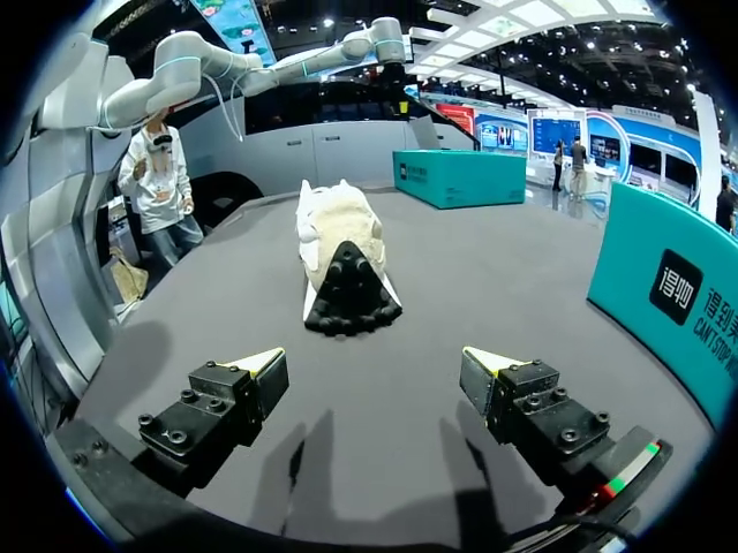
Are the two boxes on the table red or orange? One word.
Teal
Which lies at the greater depth: the shoe at (340, 255) or point (205, 376)?
the shoe at (340, 255)
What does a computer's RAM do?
Temporarily holds data in use
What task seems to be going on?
The robot seems to be getting ready to handle the pale, shoe-like item on the table.
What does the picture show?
A pale object with a black end, apparently a shoe, lies on a grey table between two gripper jaws, with teal boxes, a white robot arm and people in a large exhibition hall around it.
